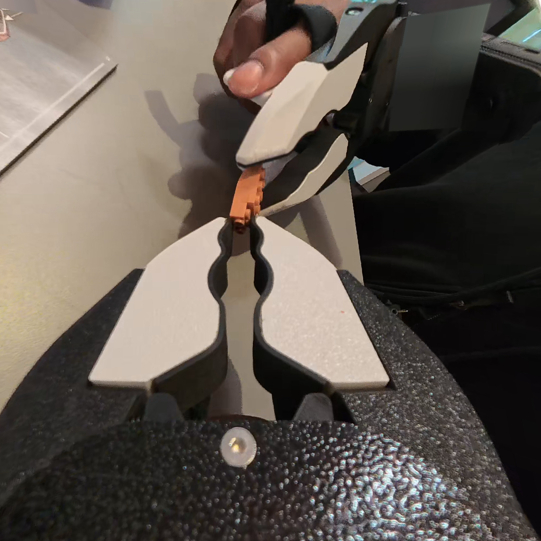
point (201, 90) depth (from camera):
0.223m.
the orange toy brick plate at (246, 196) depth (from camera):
0.132m.
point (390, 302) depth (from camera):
0.276m.
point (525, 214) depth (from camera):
0.234m.
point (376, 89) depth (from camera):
0.176m.
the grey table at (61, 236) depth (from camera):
0.122m.
